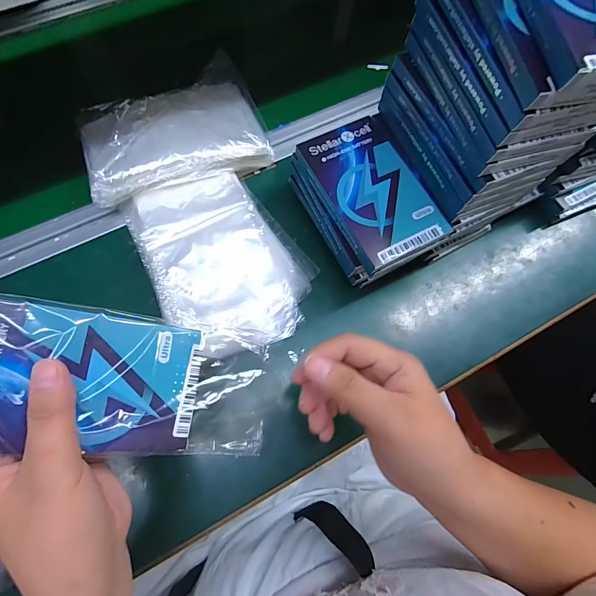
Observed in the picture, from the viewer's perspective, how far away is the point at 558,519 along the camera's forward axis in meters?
0.230

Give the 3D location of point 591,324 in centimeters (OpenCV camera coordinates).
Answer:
(39.2, 3.5, 47.6)

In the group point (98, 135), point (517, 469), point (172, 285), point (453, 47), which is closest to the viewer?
point (453, 47)

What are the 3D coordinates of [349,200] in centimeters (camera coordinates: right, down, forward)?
(4.2, -8.2, 28.6)

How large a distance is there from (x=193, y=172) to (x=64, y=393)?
9.69 inches

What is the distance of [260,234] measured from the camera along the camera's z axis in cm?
33.1

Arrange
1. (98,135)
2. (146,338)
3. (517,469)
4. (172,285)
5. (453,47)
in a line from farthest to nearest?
1. (517,469)
2. (98,135)
3. (172,285)
4. (453,47)
5. (146,338)

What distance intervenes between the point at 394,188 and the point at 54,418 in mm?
288

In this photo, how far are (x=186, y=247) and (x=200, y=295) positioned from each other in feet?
0.161

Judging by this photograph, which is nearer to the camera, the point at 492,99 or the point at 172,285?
the point at 492,99

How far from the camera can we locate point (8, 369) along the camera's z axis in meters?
0.162

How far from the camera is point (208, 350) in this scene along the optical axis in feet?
0.953

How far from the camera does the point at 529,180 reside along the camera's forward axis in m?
0.276

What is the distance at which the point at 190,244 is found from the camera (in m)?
0.310

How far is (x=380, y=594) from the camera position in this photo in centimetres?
21.2

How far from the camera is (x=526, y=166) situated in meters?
0.250

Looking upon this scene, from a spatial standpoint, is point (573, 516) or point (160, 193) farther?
point (160, 193)

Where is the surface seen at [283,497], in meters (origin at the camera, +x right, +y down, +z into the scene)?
(-0.018, 0.227, 0.379)

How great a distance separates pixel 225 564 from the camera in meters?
0.309

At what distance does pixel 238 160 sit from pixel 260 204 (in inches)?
2.02

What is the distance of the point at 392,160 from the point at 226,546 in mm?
402

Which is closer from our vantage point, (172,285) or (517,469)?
(172,285)

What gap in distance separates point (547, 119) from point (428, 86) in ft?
0.301
